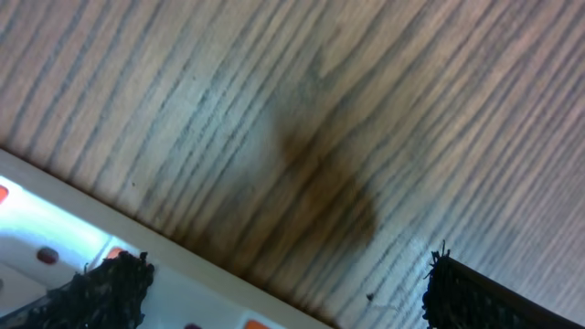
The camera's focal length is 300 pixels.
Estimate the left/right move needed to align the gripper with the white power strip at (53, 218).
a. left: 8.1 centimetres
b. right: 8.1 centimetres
a.
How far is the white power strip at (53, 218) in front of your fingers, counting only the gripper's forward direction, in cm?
1.1 centimetres.
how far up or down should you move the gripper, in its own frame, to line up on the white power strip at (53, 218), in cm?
Up: 1.2 centimetres.
